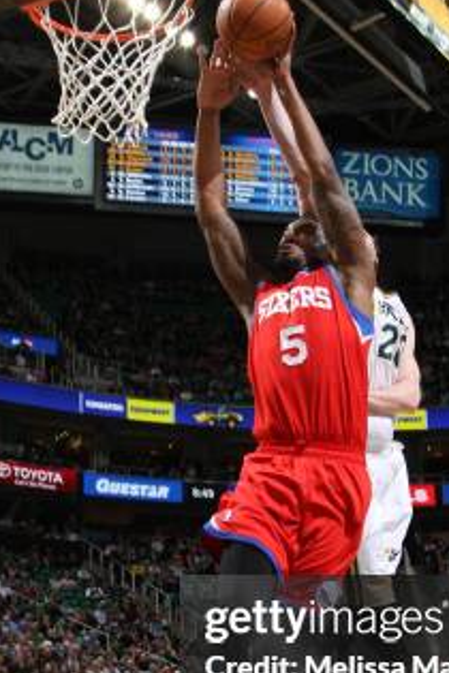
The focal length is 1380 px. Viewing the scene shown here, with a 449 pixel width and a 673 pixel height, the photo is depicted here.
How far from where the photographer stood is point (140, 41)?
37.8 feet

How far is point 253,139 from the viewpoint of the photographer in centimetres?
2413

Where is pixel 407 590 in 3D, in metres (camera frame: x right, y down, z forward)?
(0.88, 1.23, 6.59)

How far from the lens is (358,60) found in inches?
1135

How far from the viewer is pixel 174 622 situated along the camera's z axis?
28.9m

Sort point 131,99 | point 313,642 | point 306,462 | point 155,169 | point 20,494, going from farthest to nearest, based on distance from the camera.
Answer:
1. point 20,494
2. point 155,169
3. point 131,99
4. point 313,642
5. point 306,462

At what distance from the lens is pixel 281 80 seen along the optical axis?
364cm

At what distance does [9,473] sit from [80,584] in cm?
329

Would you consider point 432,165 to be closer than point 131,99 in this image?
No

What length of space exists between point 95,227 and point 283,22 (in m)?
34.6

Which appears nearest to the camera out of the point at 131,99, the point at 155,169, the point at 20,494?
the point at 131,99

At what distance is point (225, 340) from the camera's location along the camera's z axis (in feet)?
121

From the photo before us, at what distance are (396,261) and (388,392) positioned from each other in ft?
115

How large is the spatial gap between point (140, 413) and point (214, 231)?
97.0 feet

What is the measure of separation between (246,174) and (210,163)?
20.2 m

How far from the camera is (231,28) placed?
3.56m

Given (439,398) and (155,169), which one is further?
(439,398)

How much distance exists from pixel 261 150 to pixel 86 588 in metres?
10.7

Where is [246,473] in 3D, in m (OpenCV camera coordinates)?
(0.06, 0.36, 3.66)

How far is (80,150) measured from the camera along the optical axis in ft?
80.3

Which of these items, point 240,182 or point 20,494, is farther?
point 20,494

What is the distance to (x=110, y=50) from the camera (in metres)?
12.4

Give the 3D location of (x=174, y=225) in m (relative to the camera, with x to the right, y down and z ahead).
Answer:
(-1.37, -3.03, 38.12)
